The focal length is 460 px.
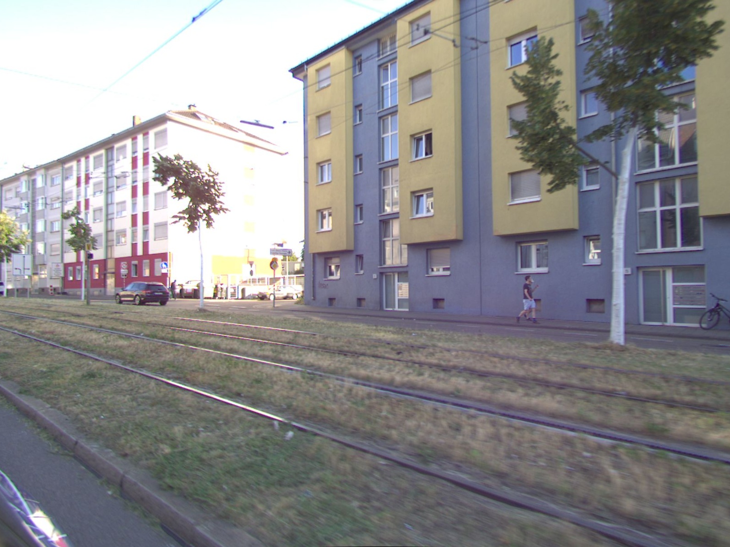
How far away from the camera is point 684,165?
15.0m

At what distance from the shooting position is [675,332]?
1458cm

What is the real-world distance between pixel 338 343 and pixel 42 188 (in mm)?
63550

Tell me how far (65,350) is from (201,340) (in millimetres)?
2457

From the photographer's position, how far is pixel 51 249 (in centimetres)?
5722

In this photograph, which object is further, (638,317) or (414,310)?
(414,310)

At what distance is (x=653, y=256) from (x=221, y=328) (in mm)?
14368

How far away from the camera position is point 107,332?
11558 millimetres

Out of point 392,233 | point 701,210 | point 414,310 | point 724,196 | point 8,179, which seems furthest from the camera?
point 8,179

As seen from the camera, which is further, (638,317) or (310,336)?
(638,317)

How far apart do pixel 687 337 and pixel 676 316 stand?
1724mm

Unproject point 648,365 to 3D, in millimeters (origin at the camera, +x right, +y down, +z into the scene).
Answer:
(4725, 1495, 7426)

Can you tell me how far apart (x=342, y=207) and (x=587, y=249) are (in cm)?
1328

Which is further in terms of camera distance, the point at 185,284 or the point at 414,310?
the point at 185,284

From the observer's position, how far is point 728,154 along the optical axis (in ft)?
44.4

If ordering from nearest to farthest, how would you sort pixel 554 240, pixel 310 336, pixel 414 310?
pixel 310 336 < pixel 554 240 < pixel 414 310

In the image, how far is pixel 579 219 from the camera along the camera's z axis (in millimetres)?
17123

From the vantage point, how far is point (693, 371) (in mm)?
7076

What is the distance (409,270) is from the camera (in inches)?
906

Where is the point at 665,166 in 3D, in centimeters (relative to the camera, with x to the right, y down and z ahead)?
(1042, -361, 1540)

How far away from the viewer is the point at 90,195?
51.0 metres

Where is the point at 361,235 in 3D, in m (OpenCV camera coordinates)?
(-0.16, -2.03, 25.41)

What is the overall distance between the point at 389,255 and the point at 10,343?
17061 mm
